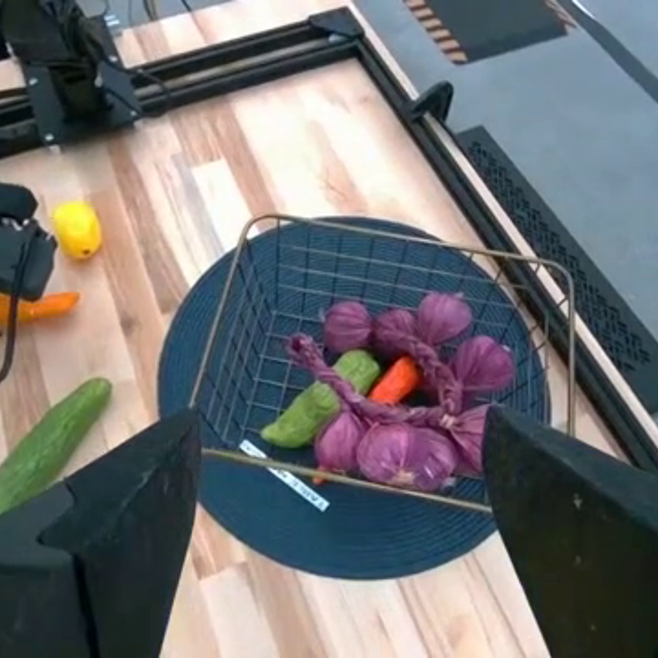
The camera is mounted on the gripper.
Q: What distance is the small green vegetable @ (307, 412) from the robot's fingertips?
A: 41.6 cm
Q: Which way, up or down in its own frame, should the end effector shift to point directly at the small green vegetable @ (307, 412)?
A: down
